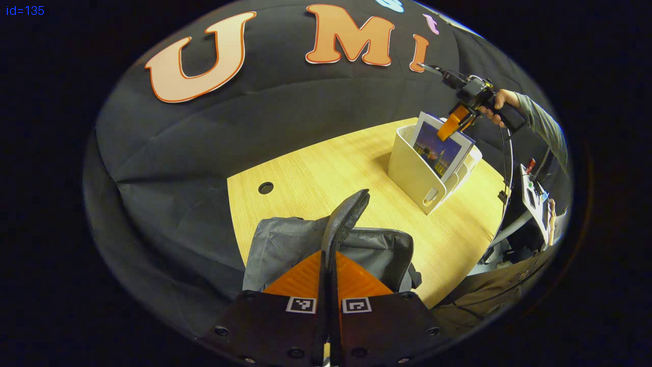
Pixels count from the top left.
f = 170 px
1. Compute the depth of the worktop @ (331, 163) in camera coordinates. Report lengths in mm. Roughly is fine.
623 millimetres
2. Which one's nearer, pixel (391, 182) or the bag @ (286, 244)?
the bag @ (286, 244)
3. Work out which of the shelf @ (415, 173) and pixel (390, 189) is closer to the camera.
the shelf @ (415, 173)
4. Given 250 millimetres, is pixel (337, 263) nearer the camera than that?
yes
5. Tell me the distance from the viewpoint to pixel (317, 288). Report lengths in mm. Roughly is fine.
83 millimetres
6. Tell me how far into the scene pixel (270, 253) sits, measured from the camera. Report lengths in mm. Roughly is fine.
366 millimetres
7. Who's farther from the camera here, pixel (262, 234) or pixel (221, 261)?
pixel (221, 261)
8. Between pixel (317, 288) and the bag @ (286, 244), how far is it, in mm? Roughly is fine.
326 millimetres
